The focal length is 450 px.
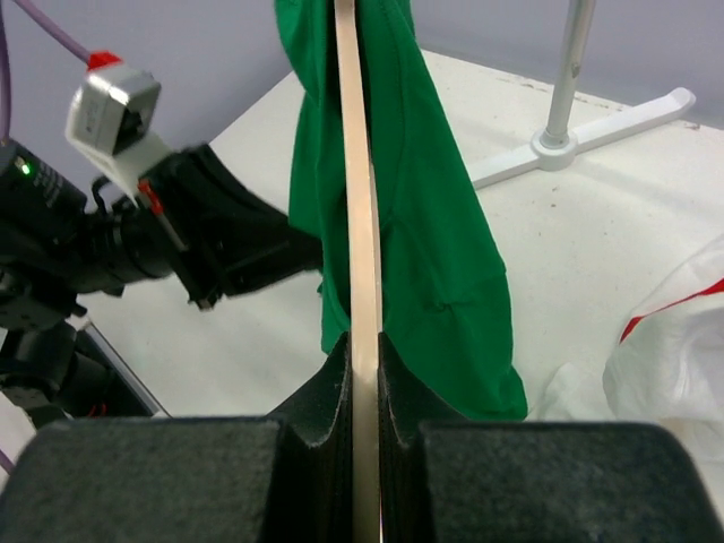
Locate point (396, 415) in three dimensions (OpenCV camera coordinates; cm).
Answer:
(0.5, 2.5, 8.1)

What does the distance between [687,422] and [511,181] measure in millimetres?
379

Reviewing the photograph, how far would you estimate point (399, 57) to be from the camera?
167 mm

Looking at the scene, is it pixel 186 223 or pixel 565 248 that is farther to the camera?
pixel 565 248

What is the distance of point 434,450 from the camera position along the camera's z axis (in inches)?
1.33

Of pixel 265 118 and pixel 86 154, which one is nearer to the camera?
pixel 86 154

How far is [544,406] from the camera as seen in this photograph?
0.418 m

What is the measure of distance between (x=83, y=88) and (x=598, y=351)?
18.98 inches

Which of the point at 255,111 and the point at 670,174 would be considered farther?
the point at 255,111

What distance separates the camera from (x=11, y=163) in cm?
26.8

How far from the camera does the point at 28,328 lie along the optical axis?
1.138ft

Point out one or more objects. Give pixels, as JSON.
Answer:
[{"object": "t-shirt", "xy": [437, 249]}]

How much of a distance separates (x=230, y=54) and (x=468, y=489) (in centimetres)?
90.7

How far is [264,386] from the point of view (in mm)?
521

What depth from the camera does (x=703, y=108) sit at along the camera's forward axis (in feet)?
1.913

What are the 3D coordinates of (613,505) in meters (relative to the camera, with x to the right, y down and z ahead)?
(0.017, 0.016, 0.030)

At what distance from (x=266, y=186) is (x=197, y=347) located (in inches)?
10.79

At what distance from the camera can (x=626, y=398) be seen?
270mm
